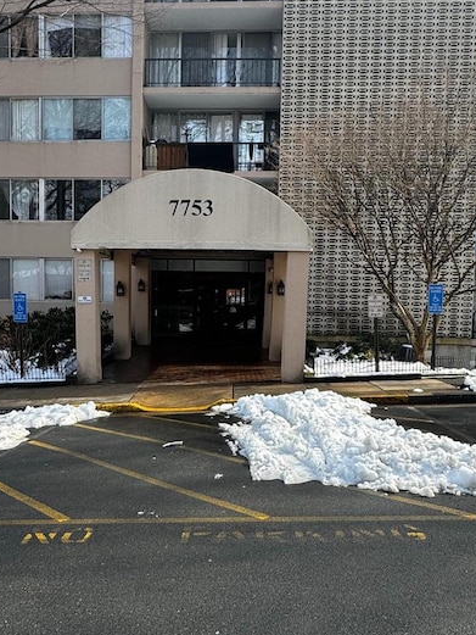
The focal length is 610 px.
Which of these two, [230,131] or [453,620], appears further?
[230,131]

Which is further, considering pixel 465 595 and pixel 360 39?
pixel 360 39

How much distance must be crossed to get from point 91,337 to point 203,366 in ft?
11.6

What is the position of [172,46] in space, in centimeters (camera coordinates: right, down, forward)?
(-236, -956, 2159)

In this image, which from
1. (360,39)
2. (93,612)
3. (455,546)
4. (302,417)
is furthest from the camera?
(360,39)

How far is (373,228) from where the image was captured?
1912 centimetres

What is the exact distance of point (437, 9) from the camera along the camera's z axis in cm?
1983

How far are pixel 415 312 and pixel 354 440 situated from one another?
1293cm

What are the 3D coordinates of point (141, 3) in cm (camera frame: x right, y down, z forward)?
(-319, -1031, 2000)

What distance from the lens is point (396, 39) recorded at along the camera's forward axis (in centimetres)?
1983

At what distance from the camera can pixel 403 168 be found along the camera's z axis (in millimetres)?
15830

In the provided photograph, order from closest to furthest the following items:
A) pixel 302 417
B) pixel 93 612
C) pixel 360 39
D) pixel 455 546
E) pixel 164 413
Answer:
pixel 93 612 < pixel 455 546 < pixel 302 417 < pixel 164 413 < pixel 360 39

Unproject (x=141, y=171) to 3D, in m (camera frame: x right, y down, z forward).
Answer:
(-3.24, -4.88, 20.21)

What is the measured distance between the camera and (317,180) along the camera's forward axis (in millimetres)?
17639

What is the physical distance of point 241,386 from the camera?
1321cm

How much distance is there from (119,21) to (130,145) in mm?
4157

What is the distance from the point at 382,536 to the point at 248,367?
35.5 feet

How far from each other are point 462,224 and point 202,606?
16.4m

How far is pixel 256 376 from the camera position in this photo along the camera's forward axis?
1459cm

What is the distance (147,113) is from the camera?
70.0 feet

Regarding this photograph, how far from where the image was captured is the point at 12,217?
803 inches

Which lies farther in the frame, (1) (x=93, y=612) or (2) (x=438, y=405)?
(2) (x=438, y=405)

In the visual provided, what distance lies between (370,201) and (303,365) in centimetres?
520
